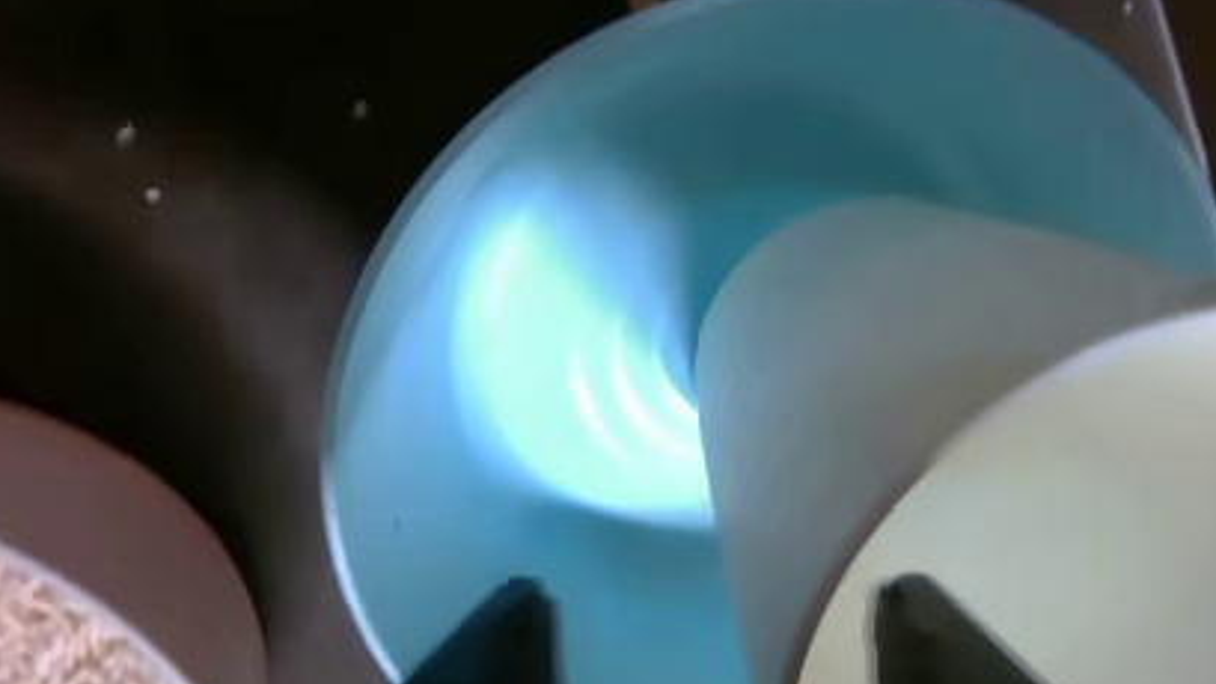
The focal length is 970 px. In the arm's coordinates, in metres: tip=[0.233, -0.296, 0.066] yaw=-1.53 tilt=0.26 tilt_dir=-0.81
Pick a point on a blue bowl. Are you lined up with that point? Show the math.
Blue bowl: at (524, 343)
Spot straight below the gripper: (623, 391)
Offset right in the picture: about -0.015 m
Offset up in the picture: about 0.009 m
Picture right, in the arm's axes = (cos(yaw), sin(yaw)) = (cos(-1.53), sin(-1.53)) = (0.041, -0.999)
Picture up, in the arm's axes = (-sin(yaw), cos(yaw)) = (0.999, 0.041)
Move = offset right * picture right + offset up * picture up = -0.015 * (0.041, -0.999) + 0.009 * (0.999, 0.041) = (0.008, 0.015) m
Goal = tip + move = (0.233, -0.296) + (0.008, 0.015) = (0.241, -0.281) m
Distance to move = sqrt(0.008^2 + 0.015^2) = 0.017 m
Lined up (within 0.02 m)? 0.017 < 0.02, so yes
